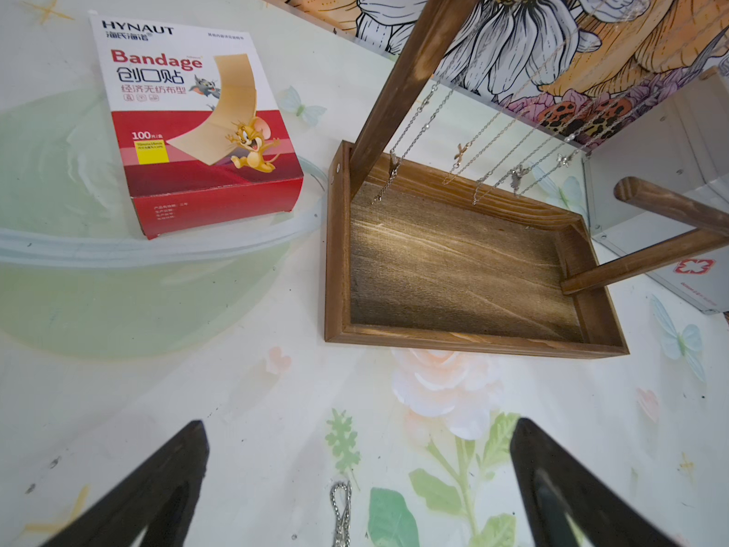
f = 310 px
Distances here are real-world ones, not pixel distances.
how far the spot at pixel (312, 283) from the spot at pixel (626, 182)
219 mm
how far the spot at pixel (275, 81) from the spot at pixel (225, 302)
212 mm
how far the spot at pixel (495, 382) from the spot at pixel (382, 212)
175 mm
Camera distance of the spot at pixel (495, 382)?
279 mm
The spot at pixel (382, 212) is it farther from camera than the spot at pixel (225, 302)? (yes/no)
Yes
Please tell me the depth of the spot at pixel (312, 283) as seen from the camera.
241 mm
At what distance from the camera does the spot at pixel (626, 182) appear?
193 mm
